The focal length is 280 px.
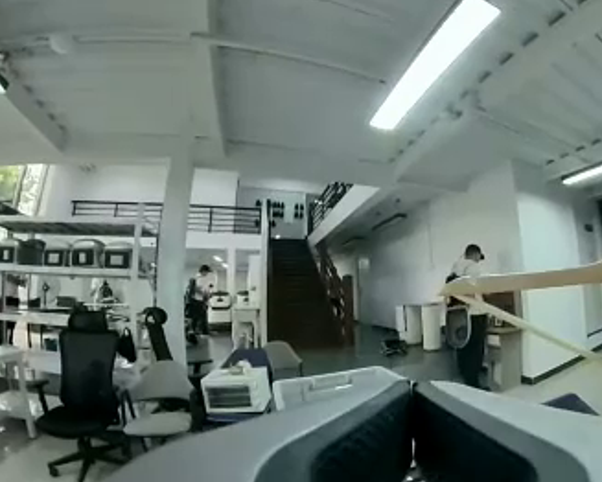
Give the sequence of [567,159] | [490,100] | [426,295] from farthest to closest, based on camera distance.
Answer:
1. [426,295]
2. [567,159]
3. [490,100]

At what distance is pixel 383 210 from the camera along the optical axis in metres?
4.89

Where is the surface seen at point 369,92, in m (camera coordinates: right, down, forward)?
(0.499, -1.252, 2.142)

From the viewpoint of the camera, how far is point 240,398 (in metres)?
1.87

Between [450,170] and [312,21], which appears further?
[450,170]

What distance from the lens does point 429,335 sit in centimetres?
363.4

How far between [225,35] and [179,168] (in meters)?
1.59

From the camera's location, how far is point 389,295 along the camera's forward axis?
5.44m

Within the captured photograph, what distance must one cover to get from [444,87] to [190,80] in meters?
2.05

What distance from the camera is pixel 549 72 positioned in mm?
1373

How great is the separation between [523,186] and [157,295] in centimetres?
424.9

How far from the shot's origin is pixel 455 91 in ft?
6.18

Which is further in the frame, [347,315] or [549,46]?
[347,315]

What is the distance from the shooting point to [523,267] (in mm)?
2423

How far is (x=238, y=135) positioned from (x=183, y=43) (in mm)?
1260

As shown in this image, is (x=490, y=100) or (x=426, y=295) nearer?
(x=490, y=100)

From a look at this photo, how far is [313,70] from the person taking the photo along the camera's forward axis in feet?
6.51

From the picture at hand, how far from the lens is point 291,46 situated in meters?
1.77

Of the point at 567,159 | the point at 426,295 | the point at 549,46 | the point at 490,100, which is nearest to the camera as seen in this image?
the point at 549,46

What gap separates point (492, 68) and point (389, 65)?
790 mm

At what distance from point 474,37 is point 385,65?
2.853 ft

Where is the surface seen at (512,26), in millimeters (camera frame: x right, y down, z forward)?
(1187, -1417, 1148)

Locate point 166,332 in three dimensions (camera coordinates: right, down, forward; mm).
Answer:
(-1329, 844, 2703)
